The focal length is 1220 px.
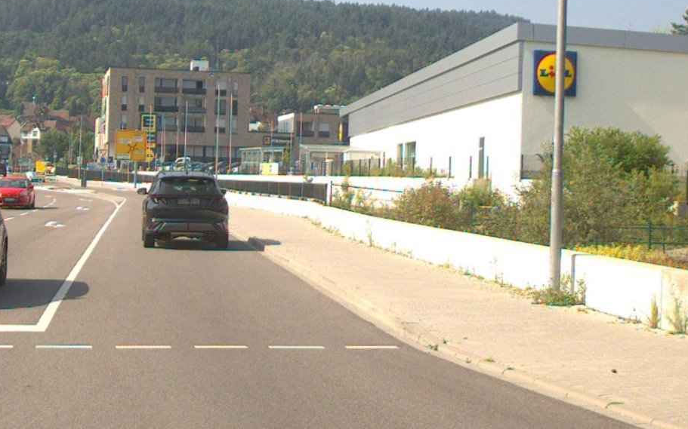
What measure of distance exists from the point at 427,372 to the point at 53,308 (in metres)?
5.63

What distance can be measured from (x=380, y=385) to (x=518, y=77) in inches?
1915

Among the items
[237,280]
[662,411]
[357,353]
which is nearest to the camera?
[662,411]

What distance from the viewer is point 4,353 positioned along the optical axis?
10.2 m

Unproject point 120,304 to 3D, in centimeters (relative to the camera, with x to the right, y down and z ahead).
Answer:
(-266, 103, 1436)

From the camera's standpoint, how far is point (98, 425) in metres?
7.39

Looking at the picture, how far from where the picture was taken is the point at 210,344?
11.1m

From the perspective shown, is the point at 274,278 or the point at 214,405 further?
the point at 274,278

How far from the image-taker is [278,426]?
744 cm

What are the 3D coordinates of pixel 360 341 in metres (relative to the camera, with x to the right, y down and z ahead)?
(0.15, 1.14, 11.58)

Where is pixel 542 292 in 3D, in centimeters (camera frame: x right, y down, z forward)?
(240, 90, 1517)

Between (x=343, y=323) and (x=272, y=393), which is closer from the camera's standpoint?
(x=272, y=393)

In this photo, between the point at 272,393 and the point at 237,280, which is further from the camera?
the point at 237,280

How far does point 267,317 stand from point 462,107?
5653 cm

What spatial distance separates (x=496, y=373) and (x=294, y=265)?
469 inches

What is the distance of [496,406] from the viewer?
332 inches

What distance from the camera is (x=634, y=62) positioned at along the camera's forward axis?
188ft

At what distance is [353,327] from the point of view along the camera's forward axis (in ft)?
41.1

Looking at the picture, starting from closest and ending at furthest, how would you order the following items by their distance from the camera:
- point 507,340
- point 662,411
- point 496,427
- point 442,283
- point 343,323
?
1. point 496,427
2. point 662,411
3. point 507,340
4. point 343,323
5. point 442,283

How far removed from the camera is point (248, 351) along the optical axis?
10659 millimetres

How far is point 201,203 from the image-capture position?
25.5 metres

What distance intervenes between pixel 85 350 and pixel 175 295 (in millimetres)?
5247

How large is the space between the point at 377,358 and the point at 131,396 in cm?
271
